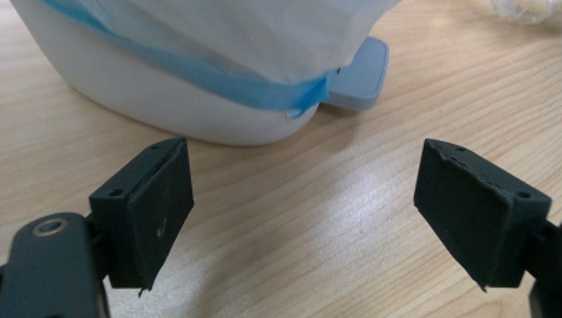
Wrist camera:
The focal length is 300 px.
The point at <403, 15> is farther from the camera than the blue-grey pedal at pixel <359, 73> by 12 cm.
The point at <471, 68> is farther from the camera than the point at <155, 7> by 17 cm.
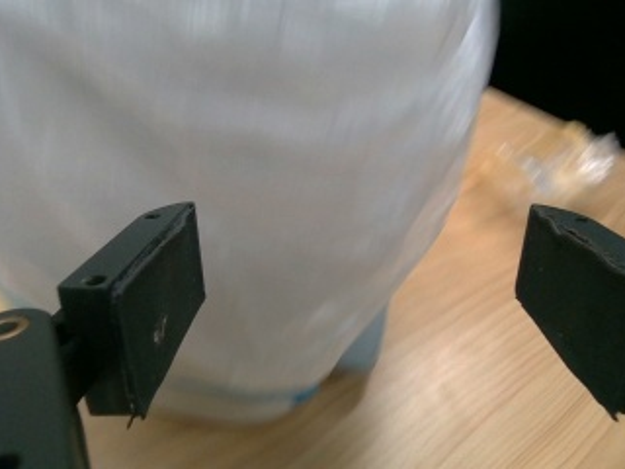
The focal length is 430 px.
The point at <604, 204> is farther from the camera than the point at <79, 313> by 37 cm.
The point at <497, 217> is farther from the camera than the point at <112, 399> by 34 cm.
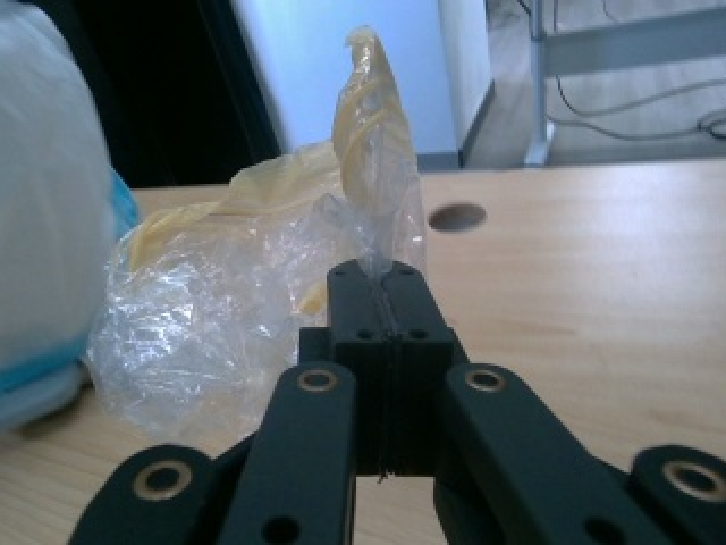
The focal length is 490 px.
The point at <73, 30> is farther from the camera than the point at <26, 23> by 105 cm.
